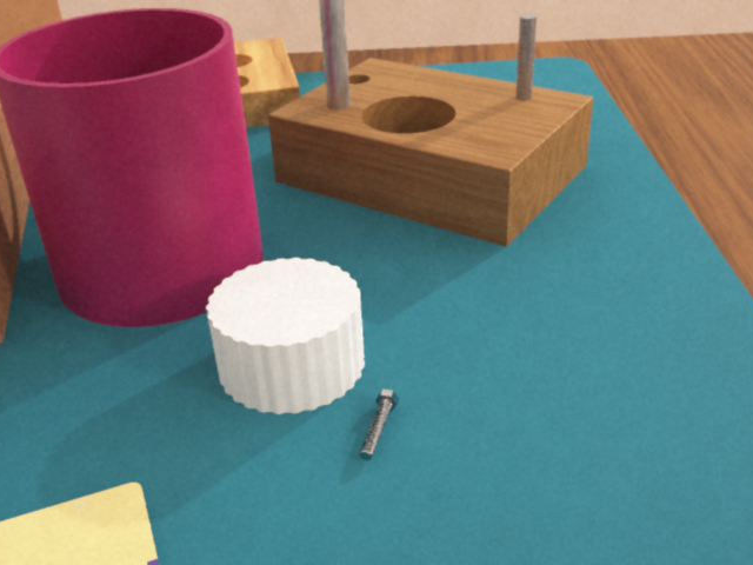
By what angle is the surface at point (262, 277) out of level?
0°

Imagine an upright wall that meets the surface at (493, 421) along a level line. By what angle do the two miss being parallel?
90°

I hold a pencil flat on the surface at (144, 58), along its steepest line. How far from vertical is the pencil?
0°

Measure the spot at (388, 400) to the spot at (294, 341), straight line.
3.7 cm

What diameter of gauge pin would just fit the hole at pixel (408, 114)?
4.3 cm

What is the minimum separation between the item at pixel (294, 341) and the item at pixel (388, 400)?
1.2 cm

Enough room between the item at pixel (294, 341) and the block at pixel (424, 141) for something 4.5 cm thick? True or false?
true

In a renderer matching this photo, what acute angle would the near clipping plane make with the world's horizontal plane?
56°

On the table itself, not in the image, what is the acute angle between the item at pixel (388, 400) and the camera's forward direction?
17°

